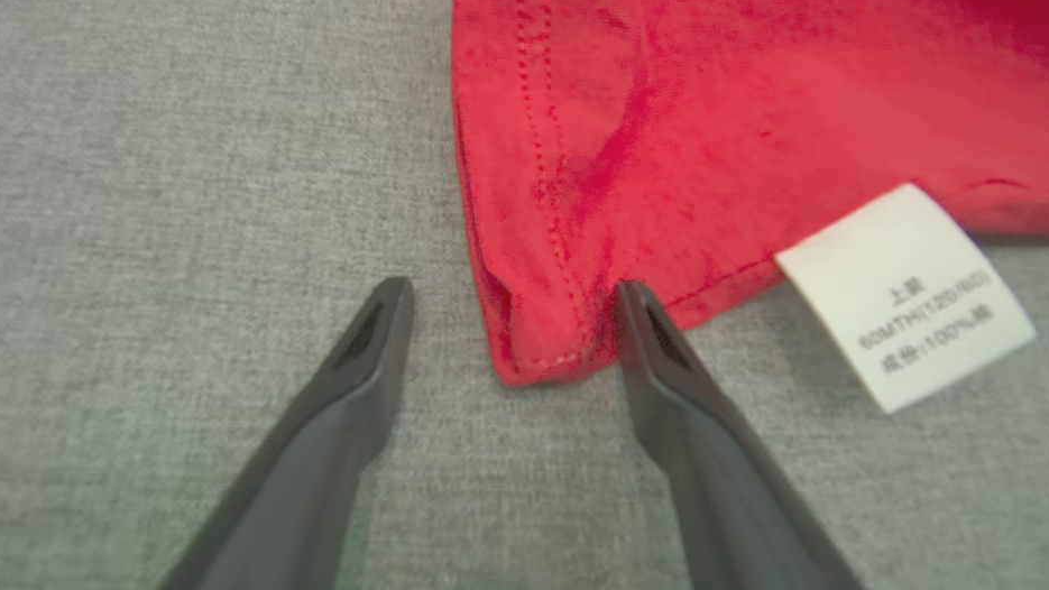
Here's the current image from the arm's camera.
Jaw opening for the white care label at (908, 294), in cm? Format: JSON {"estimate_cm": 2.6}
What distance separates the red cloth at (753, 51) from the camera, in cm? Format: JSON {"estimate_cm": 13.0}
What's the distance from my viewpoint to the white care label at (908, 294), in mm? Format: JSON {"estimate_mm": 89}
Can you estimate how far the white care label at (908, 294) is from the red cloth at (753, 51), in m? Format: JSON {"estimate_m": 0.070}
